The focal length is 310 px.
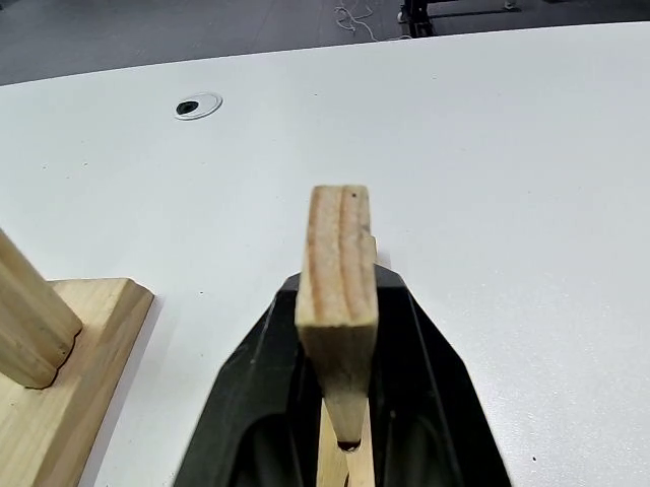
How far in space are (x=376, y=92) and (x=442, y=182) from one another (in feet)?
0.442

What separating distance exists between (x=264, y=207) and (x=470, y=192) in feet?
0.510

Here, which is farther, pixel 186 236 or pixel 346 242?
pixel 186 236

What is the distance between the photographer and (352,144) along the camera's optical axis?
0.882 feet

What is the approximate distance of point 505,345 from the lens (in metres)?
0.170

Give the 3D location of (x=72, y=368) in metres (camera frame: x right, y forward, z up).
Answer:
(-0.140, 0.164, -0.059)

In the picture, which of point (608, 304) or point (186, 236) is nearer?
point (608, 304)

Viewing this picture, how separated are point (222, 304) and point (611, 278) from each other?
23.8cm

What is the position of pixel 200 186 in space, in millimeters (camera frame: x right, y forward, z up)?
(-114, 262, 61)

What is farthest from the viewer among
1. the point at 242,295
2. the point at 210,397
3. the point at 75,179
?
the point at 75,179

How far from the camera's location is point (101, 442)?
16.0 cm

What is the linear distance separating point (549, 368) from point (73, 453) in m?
0.248

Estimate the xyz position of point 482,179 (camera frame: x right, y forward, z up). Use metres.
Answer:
(0.111, 0.232, 0.060)

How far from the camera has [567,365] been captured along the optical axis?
161 millimetres

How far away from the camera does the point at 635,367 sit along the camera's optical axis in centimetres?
15.6

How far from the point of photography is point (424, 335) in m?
0.064

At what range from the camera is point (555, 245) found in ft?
0.649

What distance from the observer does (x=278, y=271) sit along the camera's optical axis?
0.682 feet

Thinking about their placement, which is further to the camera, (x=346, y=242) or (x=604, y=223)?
(x=604, y=223)

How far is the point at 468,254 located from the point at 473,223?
2.6cm

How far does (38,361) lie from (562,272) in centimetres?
29.3

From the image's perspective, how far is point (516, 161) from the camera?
9.35 inches

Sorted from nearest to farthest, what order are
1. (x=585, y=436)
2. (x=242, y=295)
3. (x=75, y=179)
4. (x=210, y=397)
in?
(x=210, y=397)
(x=585, y=436)
(x=242, y=295)
(x=75, y=179)
